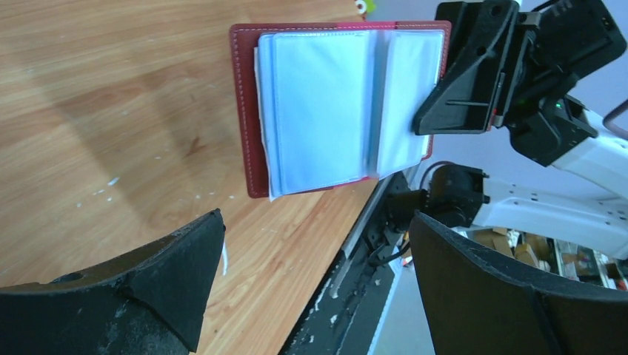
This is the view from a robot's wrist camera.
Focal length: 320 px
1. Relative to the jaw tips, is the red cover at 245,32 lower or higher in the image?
higher
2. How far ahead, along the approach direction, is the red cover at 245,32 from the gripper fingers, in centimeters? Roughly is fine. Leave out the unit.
8
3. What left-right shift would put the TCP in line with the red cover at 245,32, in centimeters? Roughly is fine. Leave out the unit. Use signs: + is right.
-4
